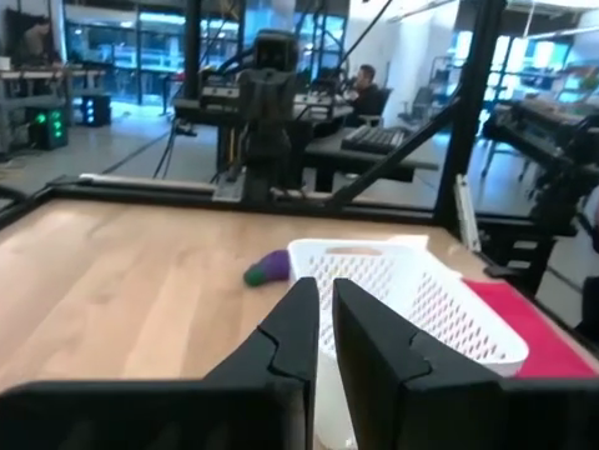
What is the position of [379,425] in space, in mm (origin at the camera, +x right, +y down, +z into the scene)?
(14, 35, 70)

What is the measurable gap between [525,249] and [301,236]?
465 mm

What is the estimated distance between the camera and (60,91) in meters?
4.09

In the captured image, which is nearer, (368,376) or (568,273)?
(368,376)

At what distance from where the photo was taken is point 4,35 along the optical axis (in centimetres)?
380.3

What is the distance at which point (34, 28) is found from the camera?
396.9cm

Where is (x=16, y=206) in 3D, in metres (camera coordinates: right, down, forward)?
(-0.439, -0.028, 0.613)

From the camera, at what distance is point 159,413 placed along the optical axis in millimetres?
35

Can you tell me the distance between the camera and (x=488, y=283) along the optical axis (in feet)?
1.72

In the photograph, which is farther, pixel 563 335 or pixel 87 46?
pixel 87 46

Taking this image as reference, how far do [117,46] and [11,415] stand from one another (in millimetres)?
5202

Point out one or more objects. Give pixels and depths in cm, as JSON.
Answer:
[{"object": "tupperware", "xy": [412, 294], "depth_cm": 43.9}]

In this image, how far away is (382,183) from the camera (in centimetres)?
101.0

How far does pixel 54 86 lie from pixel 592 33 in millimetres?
5207

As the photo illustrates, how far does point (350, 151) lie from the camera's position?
1.08 meters

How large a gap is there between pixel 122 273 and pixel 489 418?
1.661 ft

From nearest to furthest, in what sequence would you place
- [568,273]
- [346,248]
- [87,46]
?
[346,248] → [568,273] → [87,46]

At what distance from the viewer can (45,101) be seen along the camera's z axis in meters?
3.98
